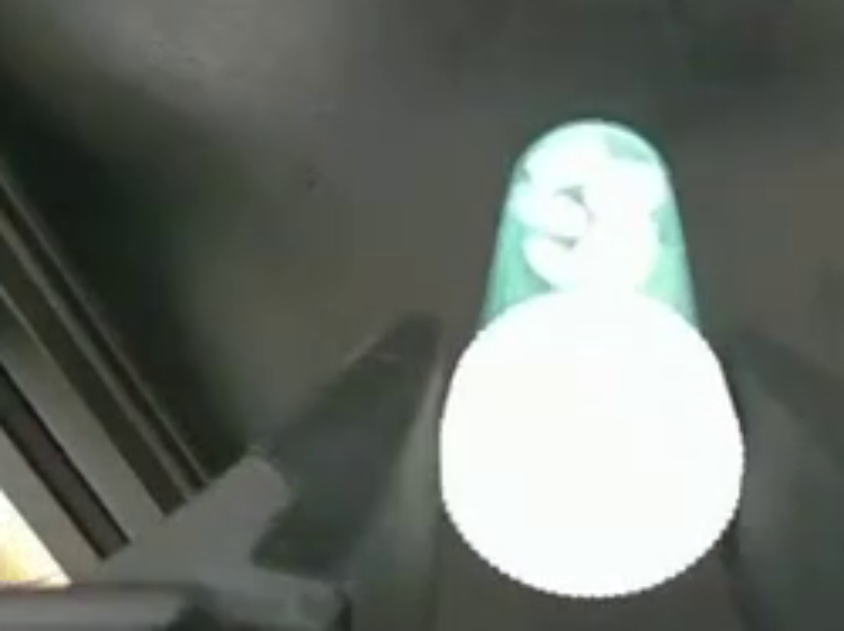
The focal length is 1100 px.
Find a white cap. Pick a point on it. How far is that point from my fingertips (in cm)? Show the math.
Where the fingertips would meet: pixel (580, 363), depth ≈ 11.0 cm
White cap: pixel (592, 453), depth ≈ 8.9 cm
Forward = object depth - fingertip depth = 8.9 - 11.0 = -2.1 cm
Right of the fingertips ≈ -0.1 cm
Down from the fingertips ≈ 0.4 cm
Straight-line distance = √(forward² + right² + down²) = √((-2.1)² + (-0.1)² + 0.4²) = 2.1 cm
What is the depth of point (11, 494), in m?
0.168
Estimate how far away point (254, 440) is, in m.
0.184
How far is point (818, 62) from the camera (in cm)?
15.2
